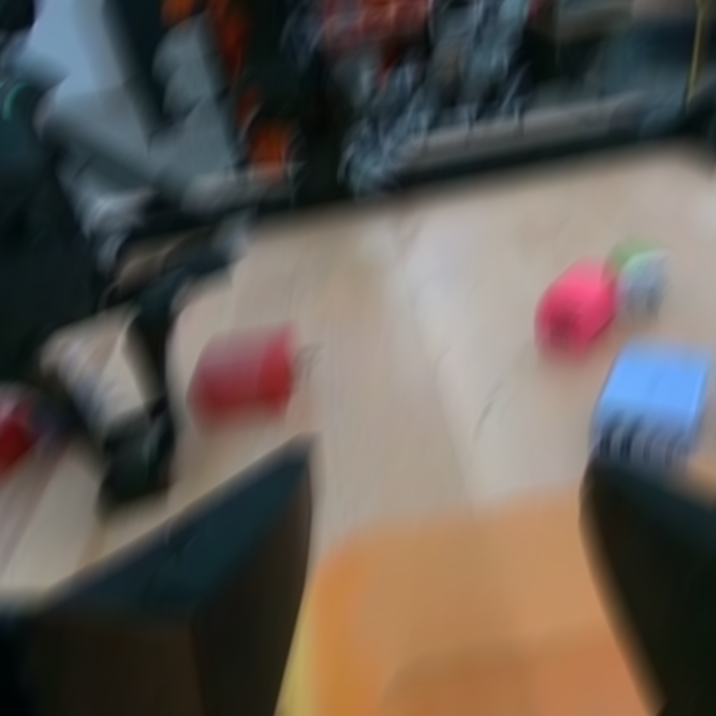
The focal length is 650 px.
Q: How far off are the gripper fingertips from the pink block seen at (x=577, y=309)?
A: 11.1in
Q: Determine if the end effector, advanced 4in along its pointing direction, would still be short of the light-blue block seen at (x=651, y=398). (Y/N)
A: Y
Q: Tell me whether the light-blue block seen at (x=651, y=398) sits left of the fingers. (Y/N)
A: N
